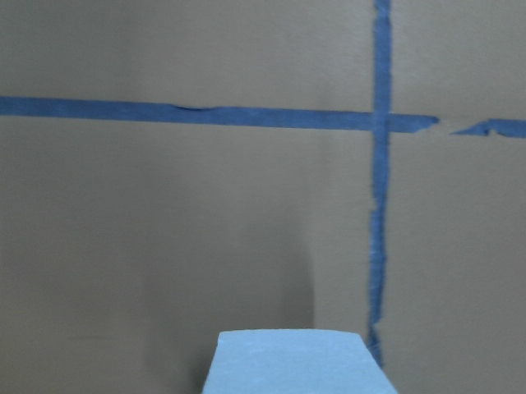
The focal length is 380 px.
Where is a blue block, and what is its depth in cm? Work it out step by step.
Location: (256, 361)
Edge pixels: (213, 361), (374, 361)
Span in pixels = 374 - 213 = 161 px
Real span: about 6.2 cm
Distance = focal length * real span / span in pixels = 380 * 6.2 / 161 = 14.6 cm
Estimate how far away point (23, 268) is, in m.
0.189
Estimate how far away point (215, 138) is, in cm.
19.0
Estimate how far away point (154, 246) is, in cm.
19.1
